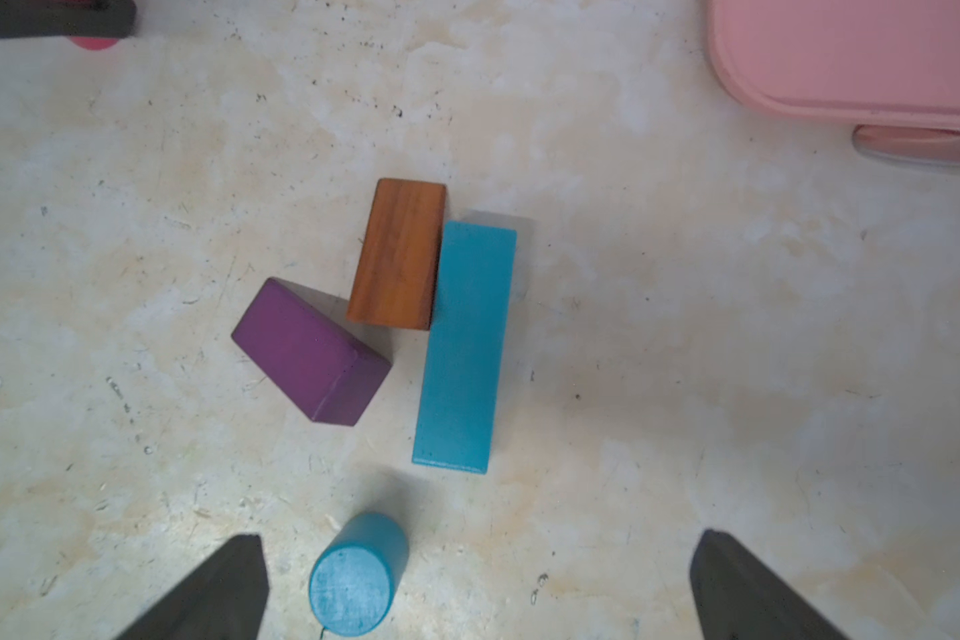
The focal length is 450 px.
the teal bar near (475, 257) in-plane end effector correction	Left: 0.2 inches; up: 0.7 inches.
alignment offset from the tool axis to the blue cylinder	Left: 1.7 inches; down: 2.3 inches.
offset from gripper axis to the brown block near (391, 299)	Left: 1.4 inches; up: 0.3 inches.
